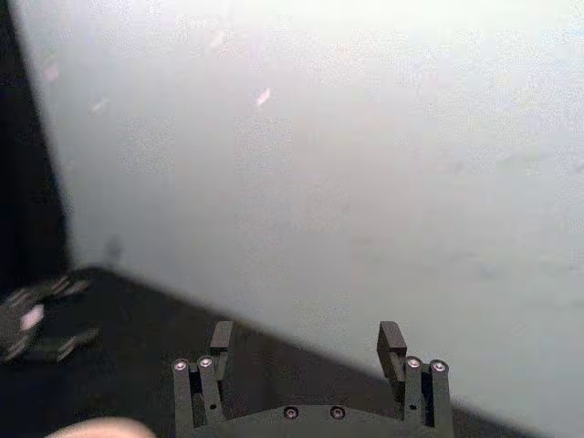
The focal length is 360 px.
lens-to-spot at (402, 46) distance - 0.368 m
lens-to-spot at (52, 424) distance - 0.406 m
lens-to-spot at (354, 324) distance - 0.484 m
